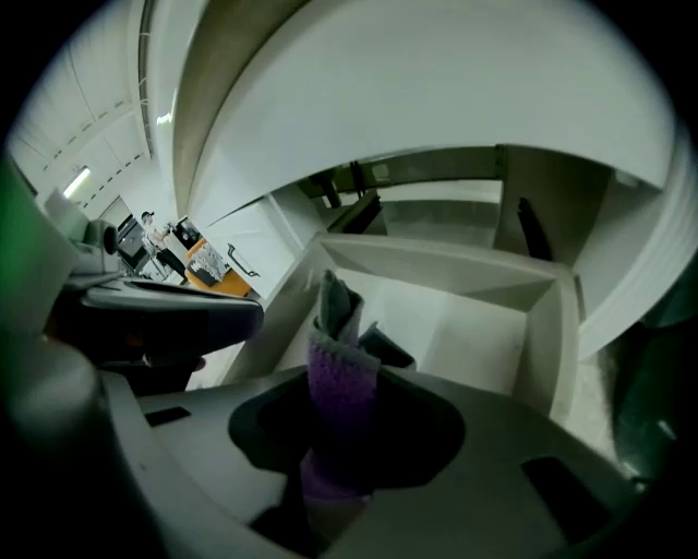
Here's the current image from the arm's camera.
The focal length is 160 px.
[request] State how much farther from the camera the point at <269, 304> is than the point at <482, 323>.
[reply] 4.3 cm
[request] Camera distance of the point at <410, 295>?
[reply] 17.0 cm
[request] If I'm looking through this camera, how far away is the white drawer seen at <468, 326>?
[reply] 12.9 cm
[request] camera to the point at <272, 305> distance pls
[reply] 17.0 cm
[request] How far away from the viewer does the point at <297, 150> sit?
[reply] 8.5 cm
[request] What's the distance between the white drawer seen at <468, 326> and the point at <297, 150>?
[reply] 19.3 cm
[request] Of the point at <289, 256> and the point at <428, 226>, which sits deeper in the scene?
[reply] the point at <428, 226>
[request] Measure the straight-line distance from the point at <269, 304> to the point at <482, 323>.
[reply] 21.2 cm
